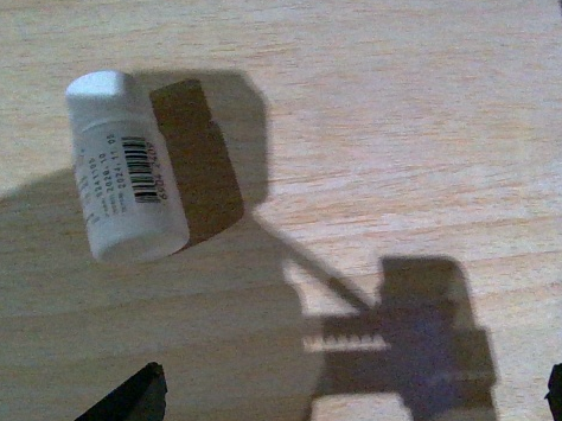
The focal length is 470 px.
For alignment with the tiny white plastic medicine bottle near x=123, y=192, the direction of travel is left.
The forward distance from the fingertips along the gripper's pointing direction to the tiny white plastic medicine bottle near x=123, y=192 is 5 cm.
